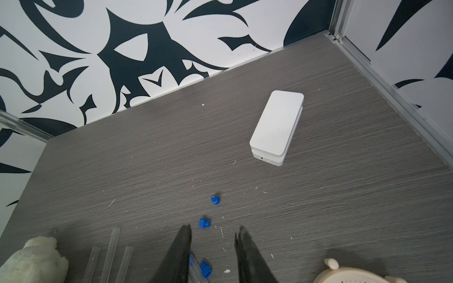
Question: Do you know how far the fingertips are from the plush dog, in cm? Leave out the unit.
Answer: 44.5

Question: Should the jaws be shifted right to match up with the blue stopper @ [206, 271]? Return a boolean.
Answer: false

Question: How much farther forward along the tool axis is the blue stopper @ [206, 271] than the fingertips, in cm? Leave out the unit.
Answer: 9.1

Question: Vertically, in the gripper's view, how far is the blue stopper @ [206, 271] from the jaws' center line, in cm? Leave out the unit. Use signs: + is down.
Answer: 22.2

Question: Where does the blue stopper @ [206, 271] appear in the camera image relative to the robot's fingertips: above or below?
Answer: below

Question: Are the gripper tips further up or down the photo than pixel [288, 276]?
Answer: up

